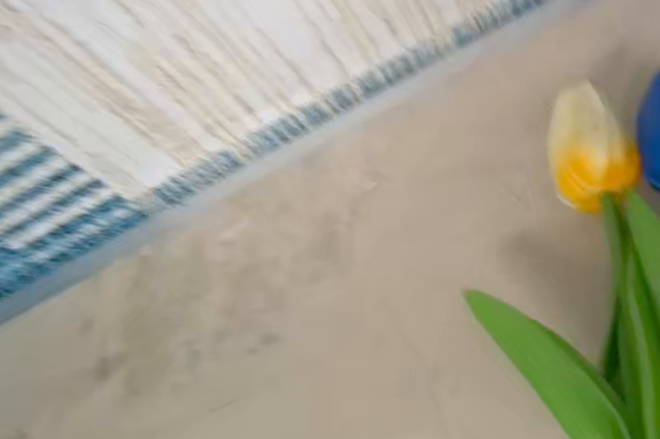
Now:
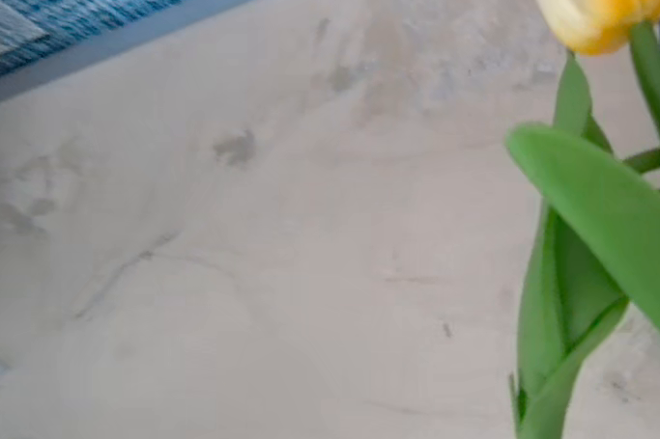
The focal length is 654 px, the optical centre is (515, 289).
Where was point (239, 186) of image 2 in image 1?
out of view
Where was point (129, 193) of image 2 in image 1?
out of view
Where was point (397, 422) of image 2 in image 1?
out of view
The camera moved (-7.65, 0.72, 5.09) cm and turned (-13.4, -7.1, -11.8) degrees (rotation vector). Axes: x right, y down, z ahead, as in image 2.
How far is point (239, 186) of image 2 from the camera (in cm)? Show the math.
In image 1: out of view, so can't triangulate
Depth ≈ 28.0 cm
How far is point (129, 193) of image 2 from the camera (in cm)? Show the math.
In image 1: out of view, so can't triangulate
Depth ≈ 30.4 cm
